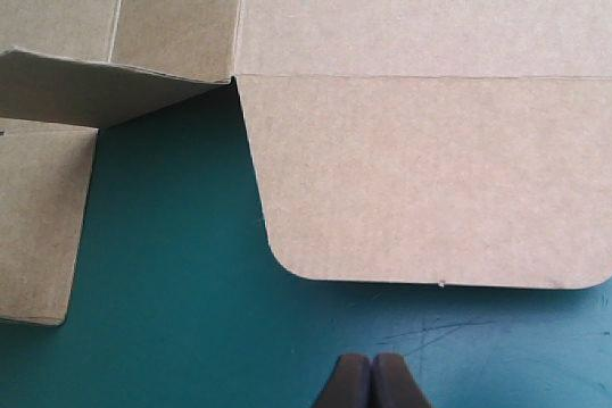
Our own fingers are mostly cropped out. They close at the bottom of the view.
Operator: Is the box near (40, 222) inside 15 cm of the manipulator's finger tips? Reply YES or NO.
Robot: NO.
